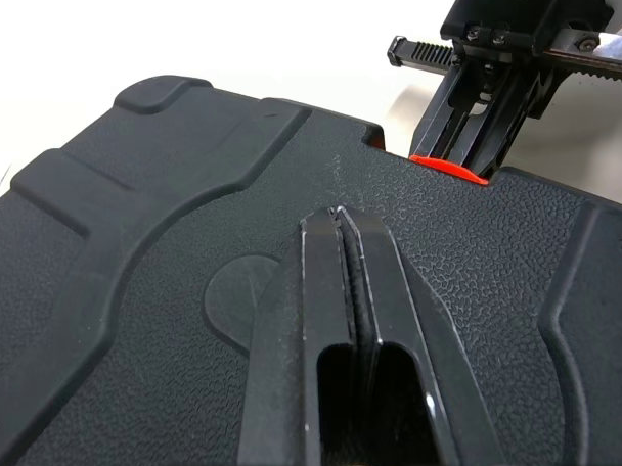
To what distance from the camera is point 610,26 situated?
0.542 feet

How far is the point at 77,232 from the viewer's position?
0.122 meters

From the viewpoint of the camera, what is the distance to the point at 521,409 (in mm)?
77

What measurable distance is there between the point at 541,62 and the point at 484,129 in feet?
0.102

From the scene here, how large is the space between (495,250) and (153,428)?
0.088 meters

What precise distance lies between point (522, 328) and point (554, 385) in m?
0.013

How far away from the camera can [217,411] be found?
8.1 centimetres

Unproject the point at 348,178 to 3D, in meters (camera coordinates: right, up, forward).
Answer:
(0.011, 0.016, 0.121)

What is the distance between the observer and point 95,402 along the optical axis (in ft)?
0.283

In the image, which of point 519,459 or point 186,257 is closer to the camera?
point 519,459

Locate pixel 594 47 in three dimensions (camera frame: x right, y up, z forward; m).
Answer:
(0.099, 0.065, 0.136)

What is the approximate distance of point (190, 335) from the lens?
0.304 ft

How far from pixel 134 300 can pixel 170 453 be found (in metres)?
0.039

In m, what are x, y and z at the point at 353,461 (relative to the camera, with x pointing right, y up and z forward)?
(0.007, -0.037, 0.064)

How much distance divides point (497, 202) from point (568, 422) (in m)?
0.056

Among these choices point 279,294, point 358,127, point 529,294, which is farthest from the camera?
point 358,127

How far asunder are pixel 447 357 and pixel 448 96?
0.448ft

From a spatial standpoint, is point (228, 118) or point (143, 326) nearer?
point (143, 326)

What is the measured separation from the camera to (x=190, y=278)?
104mm

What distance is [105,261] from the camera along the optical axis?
0.363 feet

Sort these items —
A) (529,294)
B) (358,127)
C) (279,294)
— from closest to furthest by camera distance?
(279,294)
(529,294)
(358,127)

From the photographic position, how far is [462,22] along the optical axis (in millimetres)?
156
